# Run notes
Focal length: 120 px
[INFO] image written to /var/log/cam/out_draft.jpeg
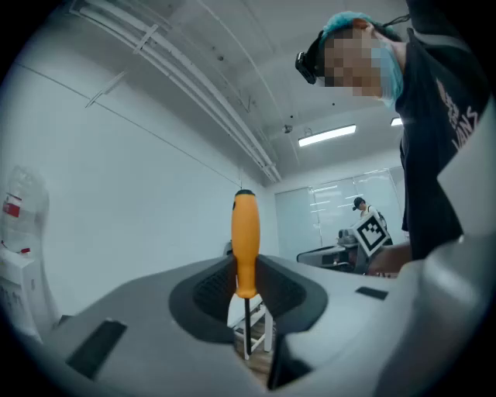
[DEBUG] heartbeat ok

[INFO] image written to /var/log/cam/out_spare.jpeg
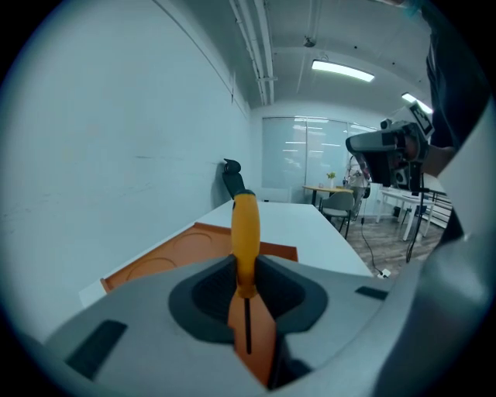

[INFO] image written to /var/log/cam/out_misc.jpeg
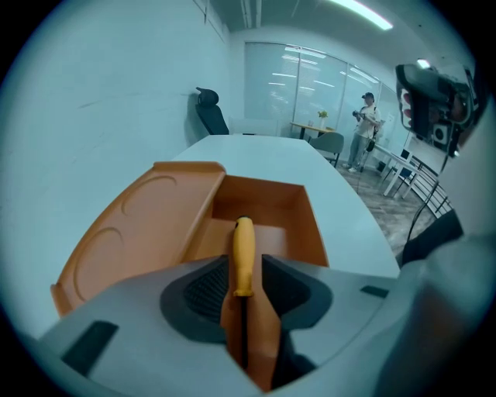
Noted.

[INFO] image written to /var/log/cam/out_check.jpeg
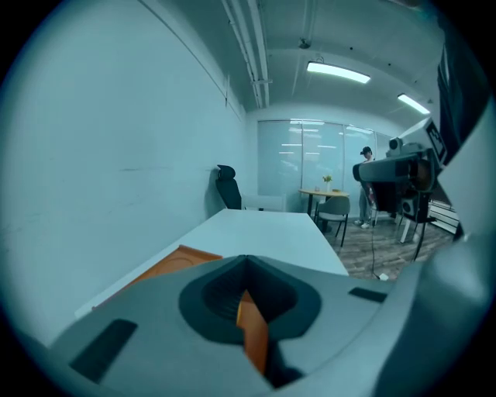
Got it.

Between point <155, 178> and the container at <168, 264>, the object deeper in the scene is point <155, 178>.
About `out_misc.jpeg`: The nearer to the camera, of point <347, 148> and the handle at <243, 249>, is the handle at <243, 249>.
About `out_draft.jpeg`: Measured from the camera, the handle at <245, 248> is 11 cm away.
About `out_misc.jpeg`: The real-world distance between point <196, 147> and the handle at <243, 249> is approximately 52 cm.
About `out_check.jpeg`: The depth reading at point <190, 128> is 80 cm.
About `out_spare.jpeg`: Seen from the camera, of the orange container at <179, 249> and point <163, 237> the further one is point <163, 237>.
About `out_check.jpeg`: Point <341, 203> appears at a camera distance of 123 cm.
